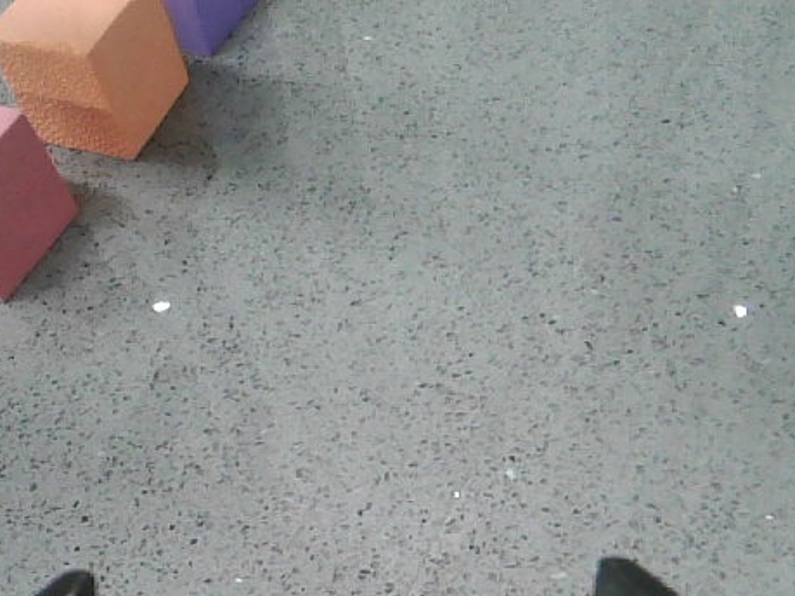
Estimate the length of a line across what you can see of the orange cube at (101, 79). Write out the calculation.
Real span ≈ 8.7 cm
Endpoints: (6, 79), (187, 79)
Apparent span = 187 - 6 = 181 px
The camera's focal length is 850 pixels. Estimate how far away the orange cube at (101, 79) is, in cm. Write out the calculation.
Distance from the camera = focal length × real span / apparent span = 850 × 8.7 / 181 = 40.9 cm
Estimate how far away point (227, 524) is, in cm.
30.9
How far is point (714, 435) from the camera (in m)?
0.302
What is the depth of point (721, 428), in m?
0.303
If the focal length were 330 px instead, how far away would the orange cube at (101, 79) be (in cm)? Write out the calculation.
Distance from the camera = focal length × real span / apparent span = 330 × 8.7 / 181 = 15.9 cm
